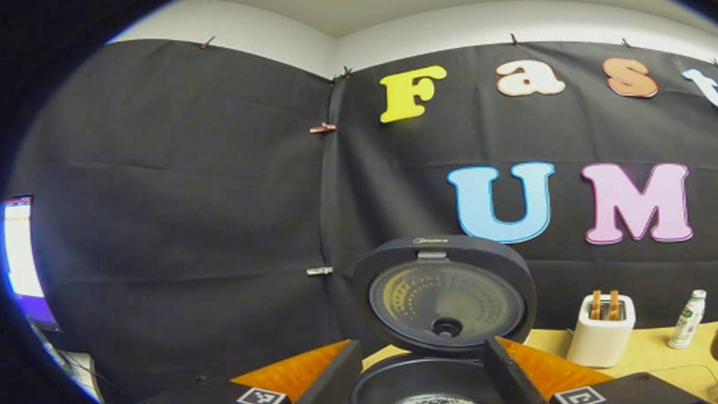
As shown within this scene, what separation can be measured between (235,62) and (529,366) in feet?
4.281

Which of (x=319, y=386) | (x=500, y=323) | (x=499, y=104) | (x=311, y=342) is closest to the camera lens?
(x=319, y=386)

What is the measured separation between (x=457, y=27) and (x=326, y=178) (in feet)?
3.252

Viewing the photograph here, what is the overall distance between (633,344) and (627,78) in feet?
3.192

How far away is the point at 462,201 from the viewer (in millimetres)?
854

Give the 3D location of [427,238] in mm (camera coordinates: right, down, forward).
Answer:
(80, 48, 319)

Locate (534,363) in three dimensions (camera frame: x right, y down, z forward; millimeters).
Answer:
(74, 82, 86)

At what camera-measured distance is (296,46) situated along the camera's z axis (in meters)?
1.332

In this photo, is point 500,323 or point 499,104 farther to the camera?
point 499,104

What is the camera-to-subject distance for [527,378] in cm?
7.6

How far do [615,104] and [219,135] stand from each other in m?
1.356

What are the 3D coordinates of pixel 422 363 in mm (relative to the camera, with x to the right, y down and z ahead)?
(89, 292, 369)

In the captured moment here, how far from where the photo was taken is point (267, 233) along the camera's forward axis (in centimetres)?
101.3

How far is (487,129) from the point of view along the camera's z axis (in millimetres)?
818

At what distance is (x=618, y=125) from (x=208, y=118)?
137.9 centimetres

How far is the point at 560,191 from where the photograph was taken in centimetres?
67.3

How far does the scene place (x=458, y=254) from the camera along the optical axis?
0.941 feet

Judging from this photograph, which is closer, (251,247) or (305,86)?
(251,247)

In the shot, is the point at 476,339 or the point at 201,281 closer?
the point at 476,339

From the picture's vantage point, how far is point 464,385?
345mm

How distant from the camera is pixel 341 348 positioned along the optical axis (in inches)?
5.20

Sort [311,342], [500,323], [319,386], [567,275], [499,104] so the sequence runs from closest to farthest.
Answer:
[319,386] → [500,323] → [567,275] → [499,104] → [311,342]

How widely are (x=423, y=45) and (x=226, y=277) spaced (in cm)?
135.6
